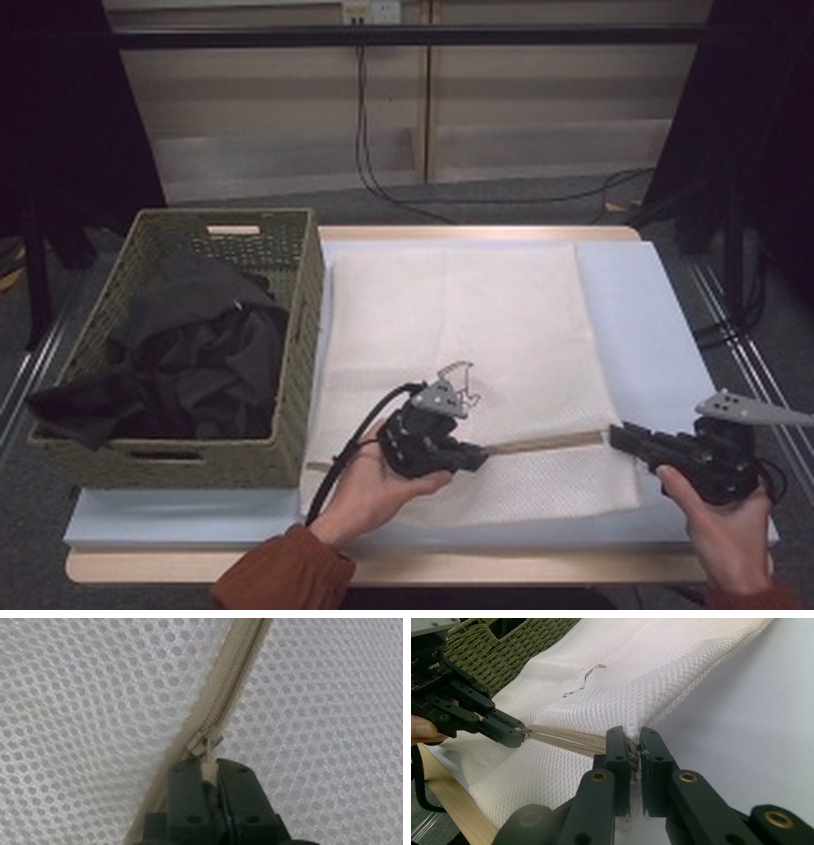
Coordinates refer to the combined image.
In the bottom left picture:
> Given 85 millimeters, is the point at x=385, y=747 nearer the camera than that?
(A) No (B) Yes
A
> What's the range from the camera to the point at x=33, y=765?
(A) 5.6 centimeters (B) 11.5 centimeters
B
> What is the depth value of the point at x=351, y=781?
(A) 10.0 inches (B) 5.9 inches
B
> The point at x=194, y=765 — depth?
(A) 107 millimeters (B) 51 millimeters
A
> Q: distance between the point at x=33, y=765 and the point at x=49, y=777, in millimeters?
7 millimeters
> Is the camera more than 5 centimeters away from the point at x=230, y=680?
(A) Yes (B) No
A
